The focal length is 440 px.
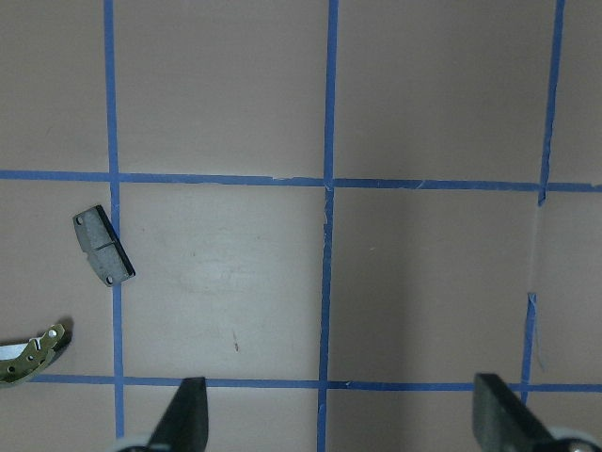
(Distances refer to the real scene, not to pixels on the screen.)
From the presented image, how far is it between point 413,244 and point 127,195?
0.33 metres

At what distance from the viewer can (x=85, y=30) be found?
46.6cm

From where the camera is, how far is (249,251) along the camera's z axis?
1.632ft

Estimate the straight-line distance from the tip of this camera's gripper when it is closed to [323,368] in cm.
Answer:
37.1

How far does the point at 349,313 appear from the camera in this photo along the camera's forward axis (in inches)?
19.95

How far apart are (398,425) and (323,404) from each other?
0.310 ft

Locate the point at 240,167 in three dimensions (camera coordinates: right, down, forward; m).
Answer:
(-0.070, -0.067, 0.486)

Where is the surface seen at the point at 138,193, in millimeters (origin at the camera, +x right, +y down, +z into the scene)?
(-184, -38, 488)

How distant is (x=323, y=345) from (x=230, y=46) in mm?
350

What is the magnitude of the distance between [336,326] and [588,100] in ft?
1.24

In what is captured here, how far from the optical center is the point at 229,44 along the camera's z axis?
0.47 metres

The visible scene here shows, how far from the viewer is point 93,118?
0.48 m

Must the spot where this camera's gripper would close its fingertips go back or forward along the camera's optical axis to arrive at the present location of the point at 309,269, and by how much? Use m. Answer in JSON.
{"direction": "forward", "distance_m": 0.340}

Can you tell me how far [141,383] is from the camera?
0.52m

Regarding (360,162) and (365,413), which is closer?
(360,162)

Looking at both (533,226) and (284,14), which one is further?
(533,226)

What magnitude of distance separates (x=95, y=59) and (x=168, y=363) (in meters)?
0.35

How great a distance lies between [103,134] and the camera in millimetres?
480

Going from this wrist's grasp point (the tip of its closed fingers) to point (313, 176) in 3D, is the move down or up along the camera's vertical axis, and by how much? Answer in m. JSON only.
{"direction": "up", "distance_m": 0.115}

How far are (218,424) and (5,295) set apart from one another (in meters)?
0.29

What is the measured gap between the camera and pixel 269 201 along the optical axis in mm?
490

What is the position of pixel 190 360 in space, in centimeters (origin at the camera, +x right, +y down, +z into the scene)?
(-13.3, 15.5, 51.2)

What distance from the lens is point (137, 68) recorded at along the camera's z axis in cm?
47.2

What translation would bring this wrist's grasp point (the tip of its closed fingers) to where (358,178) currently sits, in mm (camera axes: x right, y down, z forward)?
(49, -113, 328)

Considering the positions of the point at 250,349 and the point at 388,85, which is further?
the point at 250,349
